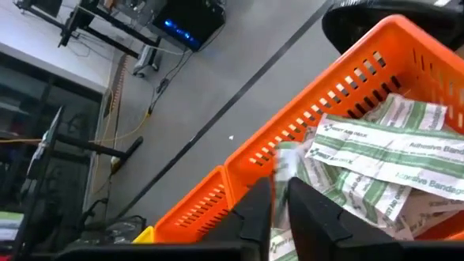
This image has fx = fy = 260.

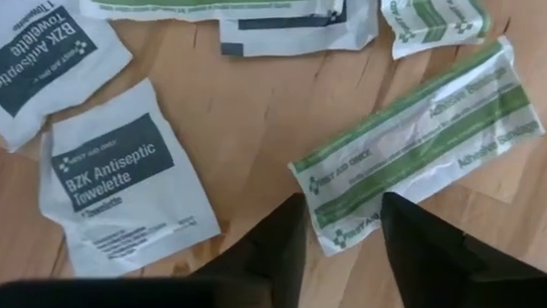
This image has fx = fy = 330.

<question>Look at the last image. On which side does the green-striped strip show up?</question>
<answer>Right</answer>
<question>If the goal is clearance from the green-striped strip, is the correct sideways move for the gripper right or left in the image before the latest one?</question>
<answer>Left</answer>
